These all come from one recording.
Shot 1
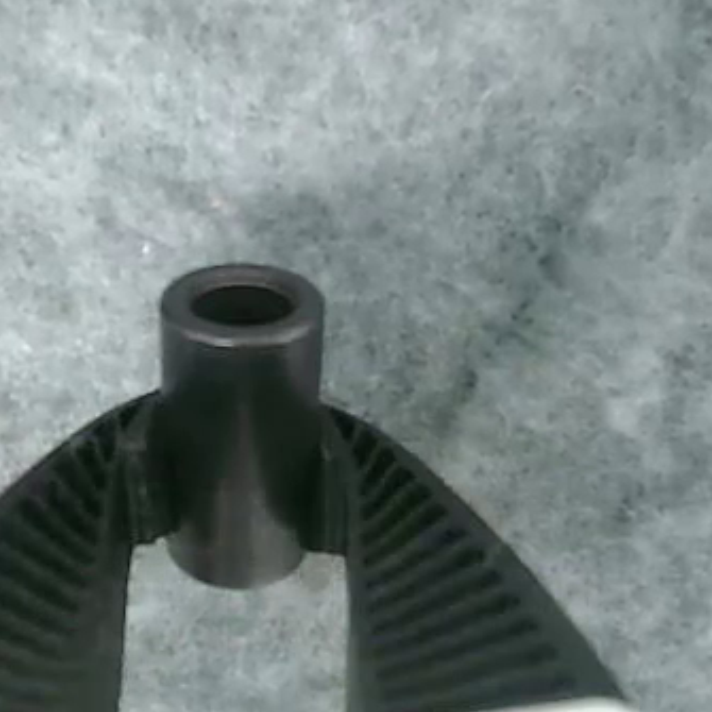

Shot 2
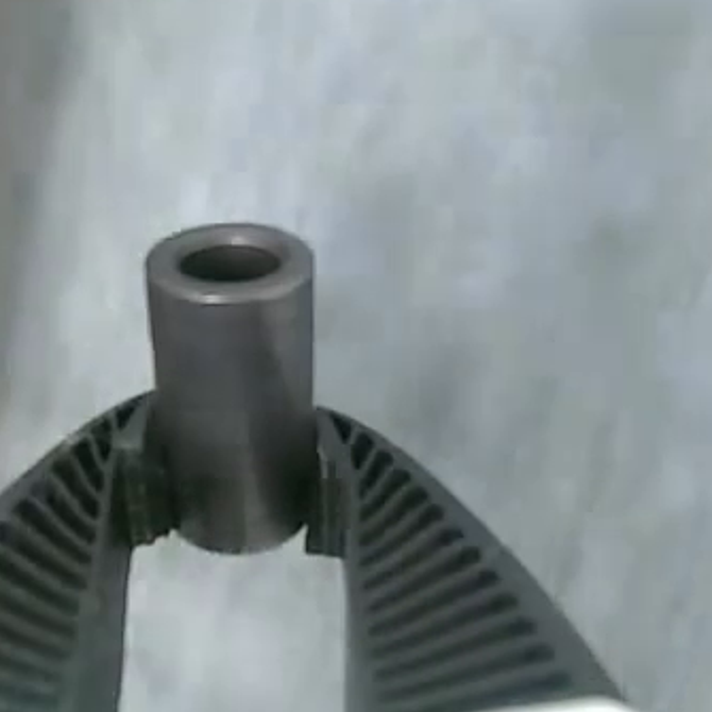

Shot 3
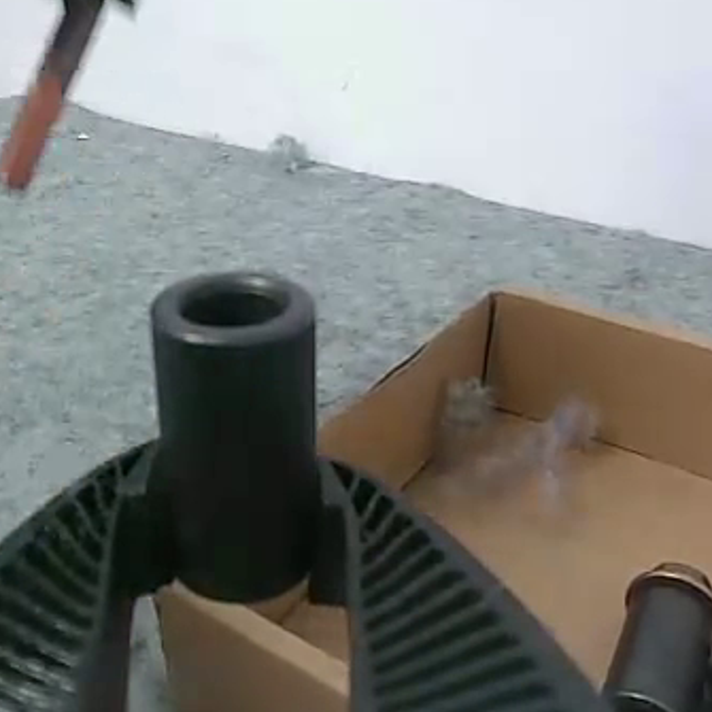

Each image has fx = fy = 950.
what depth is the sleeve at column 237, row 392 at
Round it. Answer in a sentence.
I'd estimate 10 cm.
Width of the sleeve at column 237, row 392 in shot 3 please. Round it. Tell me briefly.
roughly 2 cm
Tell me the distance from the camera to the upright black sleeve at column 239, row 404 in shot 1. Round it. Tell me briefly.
Maybe 11 cm.
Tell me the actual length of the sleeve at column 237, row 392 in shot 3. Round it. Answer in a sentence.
I'd guess 4 cm.
